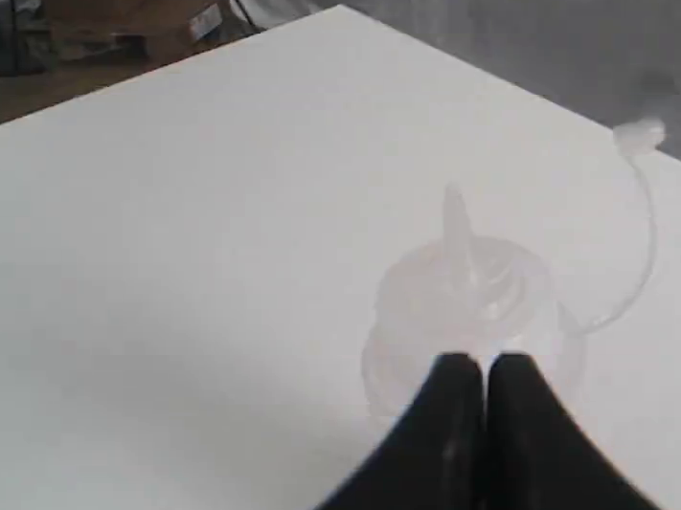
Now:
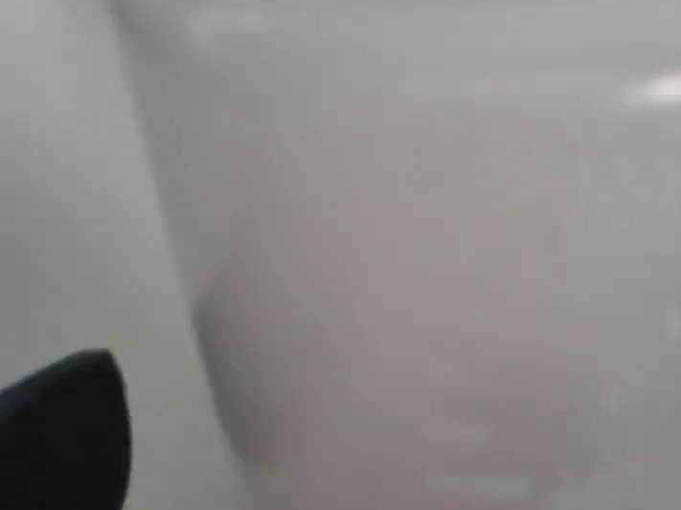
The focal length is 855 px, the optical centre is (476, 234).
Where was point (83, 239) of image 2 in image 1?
[205, 388]
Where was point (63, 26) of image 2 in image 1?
[130, 213]
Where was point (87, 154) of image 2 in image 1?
[185, 323]
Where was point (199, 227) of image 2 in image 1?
[273, 370]
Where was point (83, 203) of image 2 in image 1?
[195, 362]
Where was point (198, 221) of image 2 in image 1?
[271, 366]
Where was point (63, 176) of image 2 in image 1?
[176, 343]
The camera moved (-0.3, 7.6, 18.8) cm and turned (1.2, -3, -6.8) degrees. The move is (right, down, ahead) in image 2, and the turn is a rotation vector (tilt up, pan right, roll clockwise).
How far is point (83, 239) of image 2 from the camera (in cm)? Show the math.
Same point in image 1: (205, 388)
Lens distortion: small
Without the rotation = (205, 388) rotated by (-1.2, 3, 6.8) degrees = (235, 374)
Parallax in x = 235 − 83 = 152 px
Pixels from centre = 235 − 476 = -241 px
Depth = (focal length × move right − pixels from centre × move ahead) / parallax = (855 × (-0.3) − (-241) × 18.8) / 152 = (-256.5 − (-4530.8)) / 152 = 4274.3 / 152 = 28.1 cm
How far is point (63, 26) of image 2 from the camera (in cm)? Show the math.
Same point in image 1: (130, 213)
Lens distortion: small
Without the rotation = (130, 213) rotated by (-1.2, 3, 6.8) degrees = (185, 194)
Parallax in y = 194 − 26 = 168 px
Pixels from centre = 194 − 234 = -40 px
Depth = (focal length × move down − pixels from centre × move ahead) / parallax = (855 × 7.6 − (-40) × 18.8) / 168 = (6498 − (-752)) / 168 = 7250 / 168 = 43.2 cm
